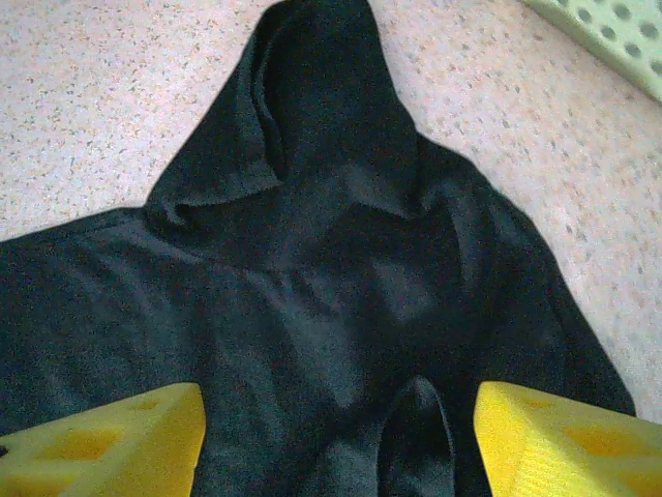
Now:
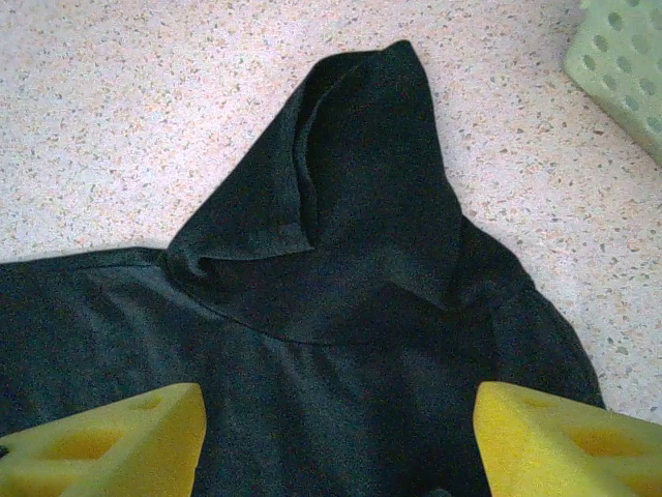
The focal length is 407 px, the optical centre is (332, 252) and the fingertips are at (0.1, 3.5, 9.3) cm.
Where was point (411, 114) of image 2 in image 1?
[358, 46]
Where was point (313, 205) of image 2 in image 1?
[278, 142]
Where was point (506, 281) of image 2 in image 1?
[464, 185]
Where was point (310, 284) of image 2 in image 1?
[283, 215]
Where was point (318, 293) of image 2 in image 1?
[290, 223]
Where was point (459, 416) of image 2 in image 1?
[431, 315]
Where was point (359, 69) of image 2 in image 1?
[305, 10]
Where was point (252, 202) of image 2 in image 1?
[221, 149]
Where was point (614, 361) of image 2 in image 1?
[575, 248]
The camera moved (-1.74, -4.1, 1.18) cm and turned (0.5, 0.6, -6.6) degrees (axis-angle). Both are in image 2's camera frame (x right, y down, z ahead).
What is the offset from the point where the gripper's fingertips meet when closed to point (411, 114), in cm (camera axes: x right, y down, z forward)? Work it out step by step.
In image 1: (358, 46)
Lens distortion: small
Corrected for the turn = (358, 46) rotated by (-0.5, -0.6, 6.6) degrees = (377, 55)
Disparity in y = 55 - 114 = -59 px
Pixels from centre = 55 - 252 = -197 px
Depth = (focal length * move down - pixels from centre * move ahead) / disparity = (407 * (-4.1) - (-197) * 1.18) / (-59) = (-1668.7 - (-232.46)) / (-59) = -1436.24 / (-59) = 24.3 cm
Right of the camera = (x - centre x) * depth / focal length = (411 - 332) * 24.3 / 407 = 4.7 cm
Down from the camera = (y - centre y) * depth / focal length = (114 - 252) * 24.3 / 407 = -8.2 cm
From the fingertips = (right, down, depth) - fingertips = (4.7, -8.2, 24.3) - (0.1, 3.5, 9.3) = (4.6, -11.7, 15.0) cm
Would the fingertips close on that exact spot? no
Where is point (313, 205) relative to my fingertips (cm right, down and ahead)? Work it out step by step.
In image 1: (278, 142)
Lens distortion: small
Corrected for the turn = (278, 142) rotated by (-0.5, -0.6, 6.6) degrees = (287, 140)
Disparity in y = 140 - 205 = -65 px
Pixels from centre = 140 - 252 = -112 px
Depth = (focal length * move down - pixels from centre * move ahead) / disparity = (407 * (-4.1) - (-112) * 1.18) / (-65) = (-1668.7 - (-132.16)) / (-65) = -1536.54 / (-65) = 23.6 cm
Right of the camera = (x - centre x) * depth / focal length = (313 - 332) * 23.6 / 407 = -1.1 cm
Down from the camera = (y - centre y) * depth / focal length = (205 - 252) * 23.6 / 407 = -2.7 cm
From the fingertips = (right, down, depth) - fingertips = (-1.1, -2.7, 23.6) - (0.1, 3.5, 9.3) = (-1.2, -6.2, 14.3) cm
Would the fingertips close on that exact spot? no
